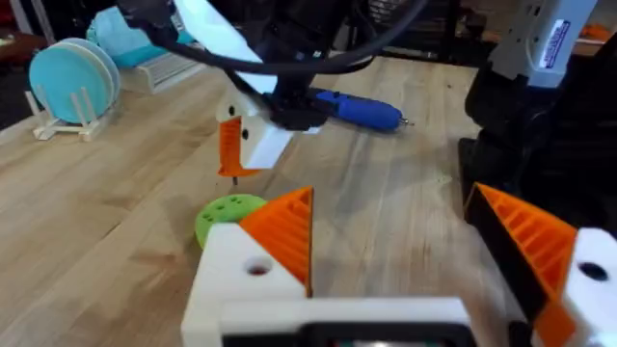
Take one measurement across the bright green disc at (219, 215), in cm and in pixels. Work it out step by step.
Actual size: about 7.4 cm
Edge pixels: (196, 232), (249, 195)
Size in pixels = sqrt((249 - 196)^2 + (232 - 195)^2) = 65 px
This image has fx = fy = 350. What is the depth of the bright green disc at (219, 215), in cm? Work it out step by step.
Depth = focal length * actual size / size in pixels = 350 * 7.4 / 65 = 39.8 cm
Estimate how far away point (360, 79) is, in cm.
77.5
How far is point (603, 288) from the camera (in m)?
0.131
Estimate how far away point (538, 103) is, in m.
0.378
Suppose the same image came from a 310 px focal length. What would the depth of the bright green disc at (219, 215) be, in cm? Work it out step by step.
Depth = focal length * actual size / size in pixels = 310 * 7.4 / 65 = 35.3 cm
